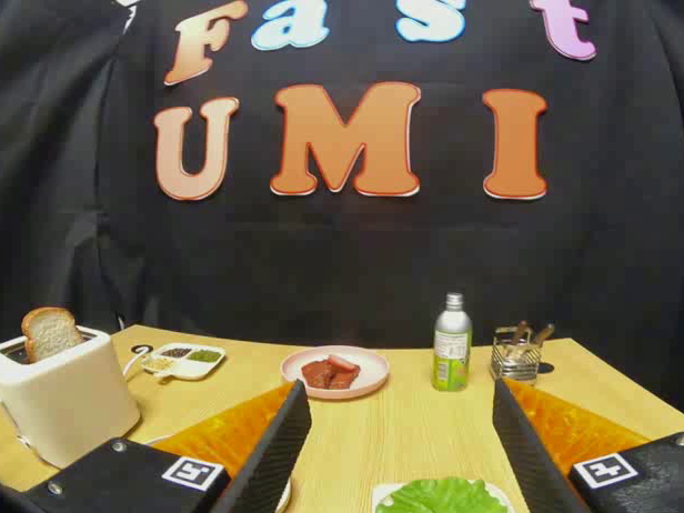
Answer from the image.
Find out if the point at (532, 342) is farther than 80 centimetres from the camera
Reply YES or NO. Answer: NO
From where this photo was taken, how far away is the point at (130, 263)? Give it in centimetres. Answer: around 109.8 centimetres
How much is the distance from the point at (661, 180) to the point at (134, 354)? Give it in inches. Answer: around 54.0 inches
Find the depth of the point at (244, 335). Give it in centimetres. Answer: around 102.1 centimetres
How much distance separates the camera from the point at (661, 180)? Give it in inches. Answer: around 25.3 inches
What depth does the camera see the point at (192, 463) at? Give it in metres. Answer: around 0.077 metres
